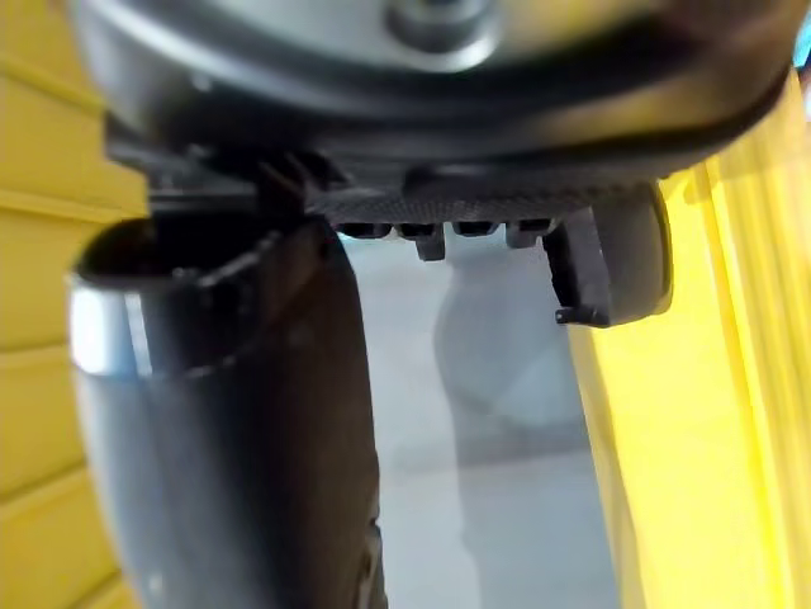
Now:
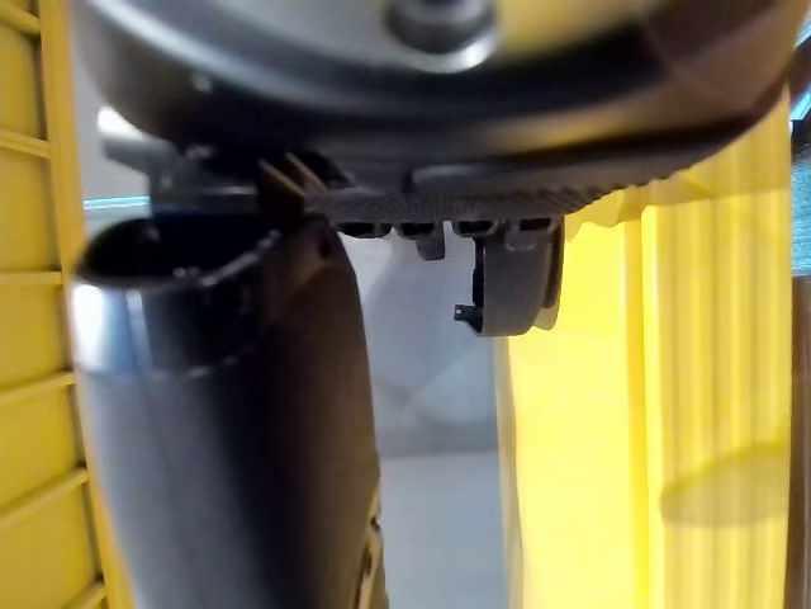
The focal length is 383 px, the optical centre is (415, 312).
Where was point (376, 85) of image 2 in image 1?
on the gripper
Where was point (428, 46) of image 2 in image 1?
on the gripper
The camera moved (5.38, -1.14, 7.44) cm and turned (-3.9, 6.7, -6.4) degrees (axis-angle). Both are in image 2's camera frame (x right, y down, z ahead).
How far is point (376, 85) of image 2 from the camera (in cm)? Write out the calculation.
Match in image 1: it moves with the camera, so can't triangulate
Depth ≈ 4.7 cm
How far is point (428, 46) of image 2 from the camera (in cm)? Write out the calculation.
Match in image 1: it moves with the camera, so can't triangulate
Depth ≈ 4.5 cm
